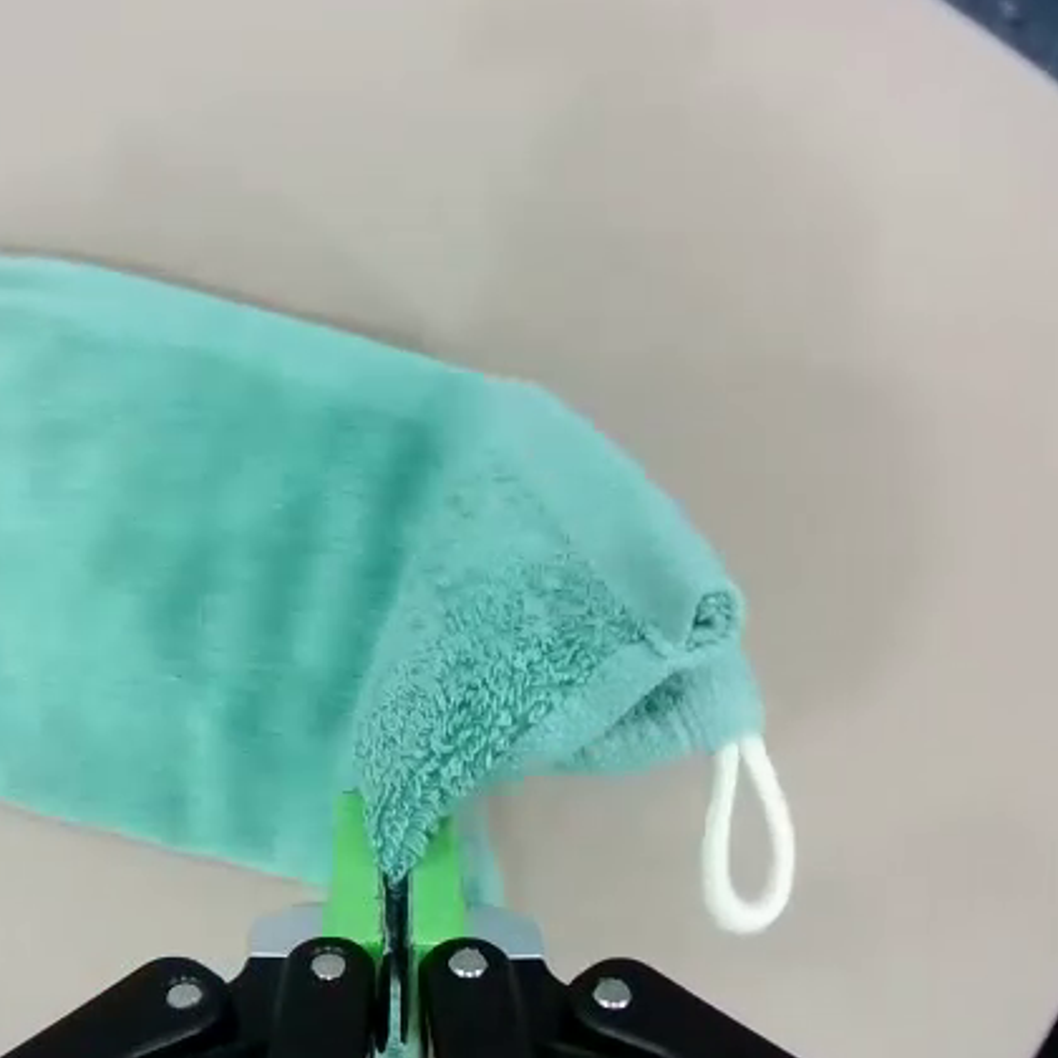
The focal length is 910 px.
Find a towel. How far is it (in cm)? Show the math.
Position in the image: (220, 565)
Edges: (267, 871), (397, 350)
Apparent span = √((397 - 267)² + (871 - 350)²) = 537 px
Physical span ≈ 18.0 cm
Distance from the camera = focal length · physical span / apparent span = 910 · 18.0 / 537 = 30.5 cm
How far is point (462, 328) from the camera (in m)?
0.282
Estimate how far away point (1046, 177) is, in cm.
30.1
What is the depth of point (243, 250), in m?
0.269
